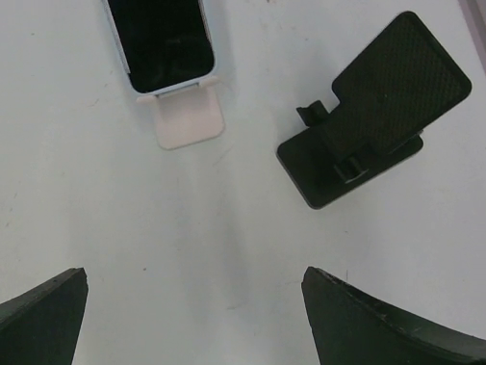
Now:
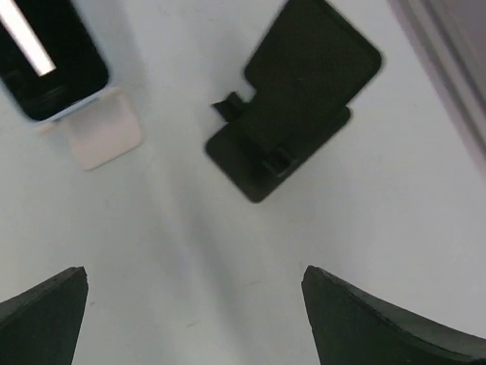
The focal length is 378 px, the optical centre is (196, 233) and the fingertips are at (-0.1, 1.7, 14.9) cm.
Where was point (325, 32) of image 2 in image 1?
[420, 57]
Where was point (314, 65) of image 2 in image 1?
[403, 85]
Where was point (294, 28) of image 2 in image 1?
[390, 49]
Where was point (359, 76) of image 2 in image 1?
[445, 100]
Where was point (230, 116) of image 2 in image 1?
[311, 121]
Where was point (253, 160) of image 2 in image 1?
[320, 169]
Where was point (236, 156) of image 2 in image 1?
[305, 162]
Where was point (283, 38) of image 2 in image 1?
[377, 57]
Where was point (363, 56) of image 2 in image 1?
[453, 82]
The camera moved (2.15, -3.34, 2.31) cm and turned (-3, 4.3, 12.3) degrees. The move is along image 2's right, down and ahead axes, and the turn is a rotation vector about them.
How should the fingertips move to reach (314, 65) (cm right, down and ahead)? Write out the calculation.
Same point in image 1: (403, 85)
Lens distortion: small
With the camera's turn undone = (403, 85) rotated by (3, -4.3, -12.3) degrees = (335, 30)
Parallax in y = 30 - 65 = -35 px
Pixels from centre = 30 - 233 = -203 px
Depth = (focal length * move down - pixels from centre * move ahead) / parallax = (378 * (-3.34) - (-203) * 2.31) / (-35) = (-1262.52 - (-468.93)) / (-35) = -793.59 / (-35) = 22.7 cm
Right of the camera: about 7.1 cm
Down from the camera: about -10.2 cm
From the fingertips = (right, down, depth) - fingertips = (7.1, -10.2, 22.7) - (-0.1, 1.7, 14.9) = (7.2, -11.9, 7.8) cm
Between the fingers? no
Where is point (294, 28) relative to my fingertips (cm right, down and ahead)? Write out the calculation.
Same point in image 1: (390, 49)
Lens distortion: small
With the camera's turn undone = (390, 49) rotated by (3, -4.3, -12.3) degrees = (316, -4)
Parallax in y = -4 - 28 = -32 px
Pixels from centre = -4 - 233 = -237 px
Depth = (focal length * move down - pixels from centre * move ahead) / parallax = (378 * (-3.34) - (-237) * 2.31) / (-32) = (-1262.52 - (-547.47)) / (-32) = -715.05 / (-32) = 22.3 cm
Right of the camera: about 5.8 cm
Down from the camera: about -12.3 cm
From the fingertips = (right, down, depth) - fingertips = (5.8, -12.3, 22.3) - (-0.1, 1.7, 14.9) = (5.9, -14.0, 7.4) cm
Between the fingers? no
